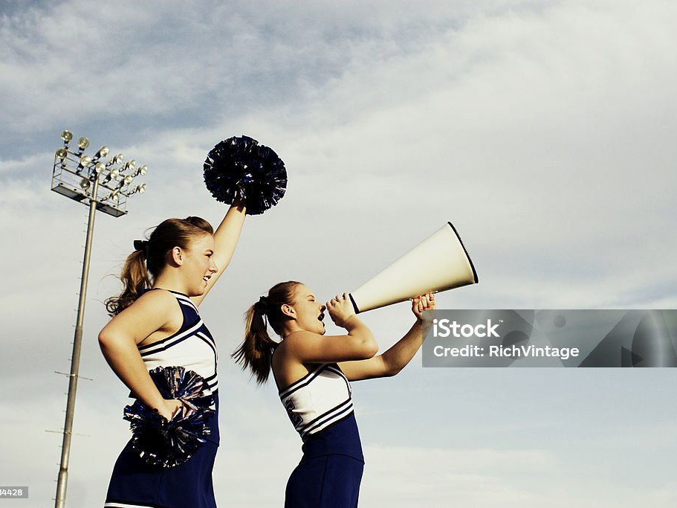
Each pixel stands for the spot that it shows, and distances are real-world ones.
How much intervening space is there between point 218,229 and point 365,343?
104cm

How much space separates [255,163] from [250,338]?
115 centimetres

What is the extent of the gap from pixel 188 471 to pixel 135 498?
0.23 metres

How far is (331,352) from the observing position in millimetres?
4645

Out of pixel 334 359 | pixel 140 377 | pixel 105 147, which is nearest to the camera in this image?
pixel 140 377

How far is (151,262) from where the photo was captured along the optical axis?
153 inches

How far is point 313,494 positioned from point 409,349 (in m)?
1.20

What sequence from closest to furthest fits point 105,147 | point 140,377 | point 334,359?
1. point 140,377
2. point 334,359
3. point 105,147

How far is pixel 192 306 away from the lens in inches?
148

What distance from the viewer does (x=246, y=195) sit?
189 inches

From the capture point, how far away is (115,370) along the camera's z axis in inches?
129

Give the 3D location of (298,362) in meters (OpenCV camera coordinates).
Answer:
(-0.24, 0.64, 4.87)

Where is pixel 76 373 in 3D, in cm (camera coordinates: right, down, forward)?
(-575, 261, 1814)

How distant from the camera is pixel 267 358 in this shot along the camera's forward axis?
5.26 meters

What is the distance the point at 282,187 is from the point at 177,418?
194 cm

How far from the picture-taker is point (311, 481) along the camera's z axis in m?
4.62

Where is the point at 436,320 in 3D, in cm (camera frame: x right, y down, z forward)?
(62, 42, 521)

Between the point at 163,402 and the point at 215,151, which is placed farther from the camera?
the point at 215,151

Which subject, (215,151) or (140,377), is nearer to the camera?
(140,377)

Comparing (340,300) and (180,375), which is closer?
(180,375)

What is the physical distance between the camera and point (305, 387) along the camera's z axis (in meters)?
4.87

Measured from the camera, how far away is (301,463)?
4761mm

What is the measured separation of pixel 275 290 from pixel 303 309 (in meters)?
0.25
